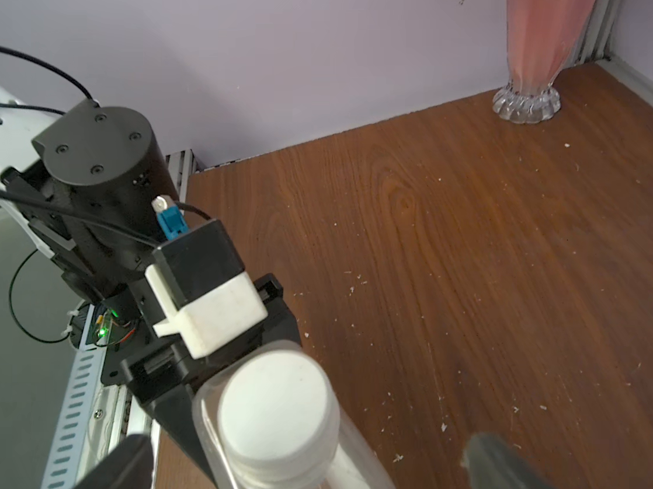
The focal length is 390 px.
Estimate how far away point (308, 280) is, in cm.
49.7
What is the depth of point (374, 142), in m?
0.64
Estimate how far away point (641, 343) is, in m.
0.37
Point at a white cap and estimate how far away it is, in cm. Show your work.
Pixel: (280, 410)
Endpoints: (224, 446), (336, 402)
Apparent span = √((336 − 224)² + (446 − 402)²) = 120 px
Physical span ≈ 3.6 cm
Depth = focal length × physical span ÷ apparent span = 390 × 3.6 ÷ 120 = 11.7 cm
